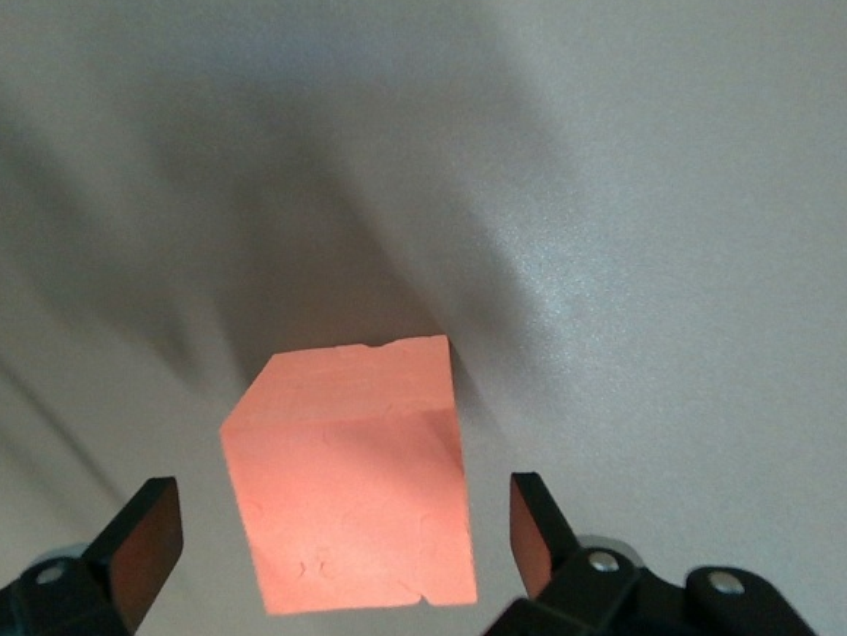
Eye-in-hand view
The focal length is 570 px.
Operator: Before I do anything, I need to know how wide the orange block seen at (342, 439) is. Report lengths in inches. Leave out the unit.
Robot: 2.4
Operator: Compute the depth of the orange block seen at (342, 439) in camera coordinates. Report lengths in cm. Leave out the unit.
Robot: 14.6
